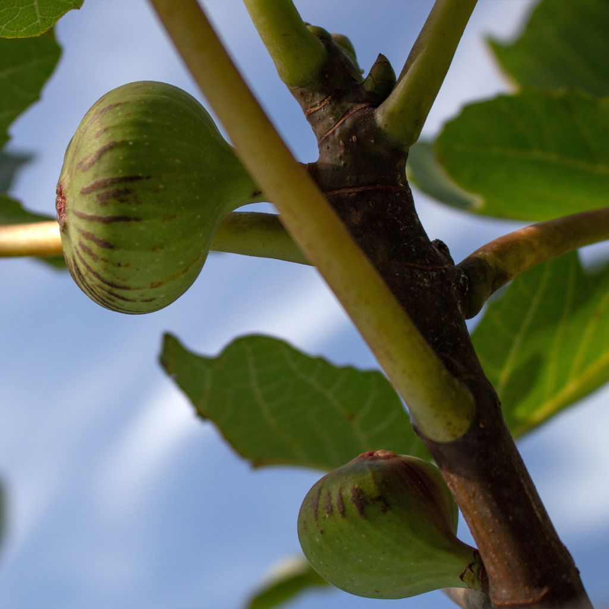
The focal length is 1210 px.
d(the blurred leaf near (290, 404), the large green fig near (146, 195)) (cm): 12.2
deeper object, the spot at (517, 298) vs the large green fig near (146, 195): spot at (517, 298)
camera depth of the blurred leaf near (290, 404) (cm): 31.8
